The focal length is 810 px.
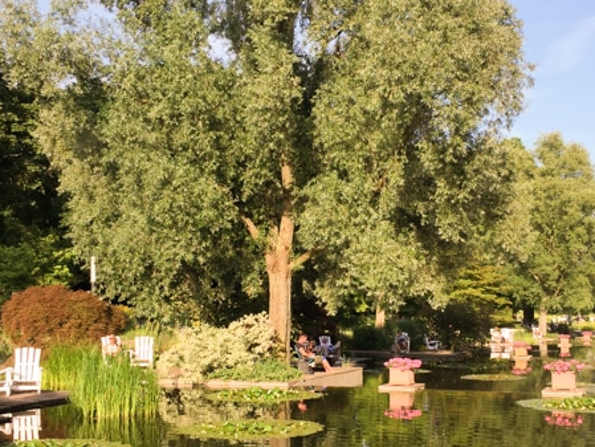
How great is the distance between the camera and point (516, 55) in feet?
80.2

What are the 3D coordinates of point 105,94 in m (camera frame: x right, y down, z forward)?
(-6.09, -4.07, 26.12)

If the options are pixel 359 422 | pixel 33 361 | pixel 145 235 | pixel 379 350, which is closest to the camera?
pixel 359 422

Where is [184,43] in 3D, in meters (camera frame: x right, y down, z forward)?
(-3.10, -4.96, 22.67)

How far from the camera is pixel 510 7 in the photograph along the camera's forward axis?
26.2 meters

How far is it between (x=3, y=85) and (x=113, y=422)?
23310 mm

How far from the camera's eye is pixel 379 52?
818 inches

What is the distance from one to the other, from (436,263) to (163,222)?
9.37 metres

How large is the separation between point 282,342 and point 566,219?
33638 millimetres

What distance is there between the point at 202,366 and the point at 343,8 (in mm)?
11028

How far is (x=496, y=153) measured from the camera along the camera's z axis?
22.9m

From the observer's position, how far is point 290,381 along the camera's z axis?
2270 centimetres

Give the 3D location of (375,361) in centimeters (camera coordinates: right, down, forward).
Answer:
(328, 577, 3373)

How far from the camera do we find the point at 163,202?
2223 cm

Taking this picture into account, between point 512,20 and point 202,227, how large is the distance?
12400 millimetres

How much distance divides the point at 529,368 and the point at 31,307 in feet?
61.1

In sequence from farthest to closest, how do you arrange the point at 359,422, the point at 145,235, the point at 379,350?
the point at 379,350 > the point at 145,235 > the point at 359,422

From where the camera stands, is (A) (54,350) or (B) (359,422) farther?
(A) (54,350)

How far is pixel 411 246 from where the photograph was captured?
22.7 metres

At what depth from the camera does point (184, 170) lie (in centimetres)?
2192

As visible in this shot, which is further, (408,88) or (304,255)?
(304,255)

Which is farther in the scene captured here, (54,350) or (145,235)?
(145,235)

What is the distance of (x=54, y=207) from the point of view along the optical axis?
1591 inches
